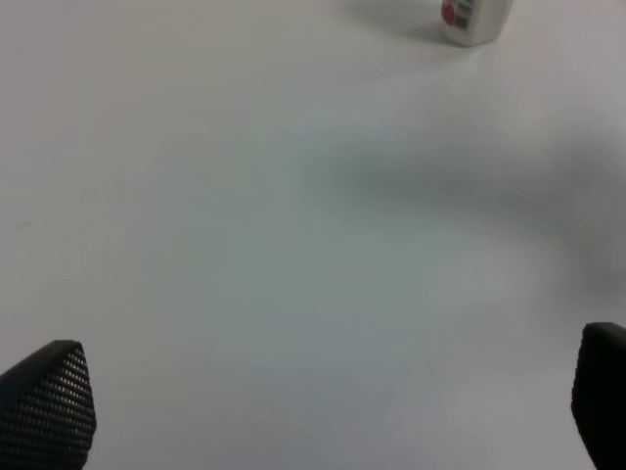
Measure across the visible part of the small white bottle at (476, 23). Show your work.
Real span: about 5.5 cm
Endpoints: (441, 23), (505, 23)
Apparent span = 505 - 441 = 64 px
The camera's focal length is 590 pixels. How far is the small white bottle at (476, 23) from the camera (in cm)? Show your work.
Depth = focal length * real span / apparent span = 590 * 5.5 / 64 = 50.7 cm
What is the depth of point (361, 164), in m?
0.460
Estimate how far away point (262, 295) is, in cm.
39.9
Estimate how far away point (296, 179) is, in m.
0.452
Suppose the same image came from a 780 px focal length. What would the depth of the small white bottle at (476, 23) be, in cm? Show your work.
Depth = focal length * real span / apparent span = 780 * 5.5 / 64 = 67.0 cm
